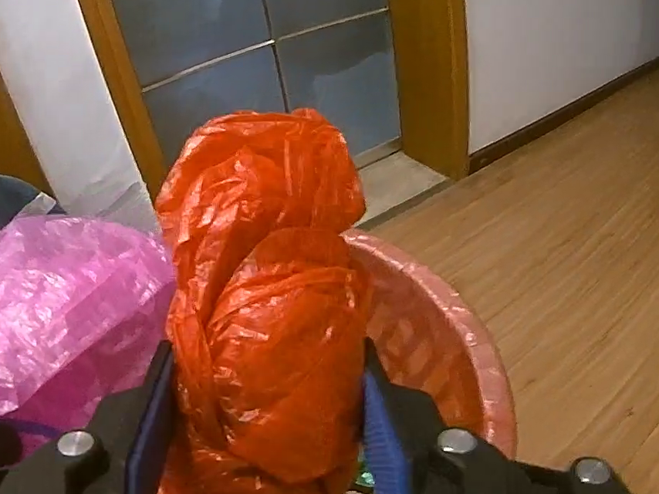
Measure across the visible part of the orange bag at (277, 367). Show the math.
Real size ≈ 4.2 cm
Edges: (176, 367), (362, 367)
Size in the image = 362 - 176 = 186 px
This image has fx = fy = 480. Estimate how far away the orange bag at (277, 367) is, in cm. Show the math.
Distance from the camera = focal length × real size / size in the image = 480 × 4.2 / 186 = 10.8 cm
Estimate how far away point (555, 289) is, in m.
1.088
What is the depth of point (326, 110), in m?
1.541
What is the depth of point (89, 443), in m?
0.073
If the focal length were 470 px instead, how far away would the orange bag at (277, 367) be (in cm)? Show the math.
Distance from the camera = focal length × real size / size in the image = 470 × 4.2 / 186 = 10.6 cm
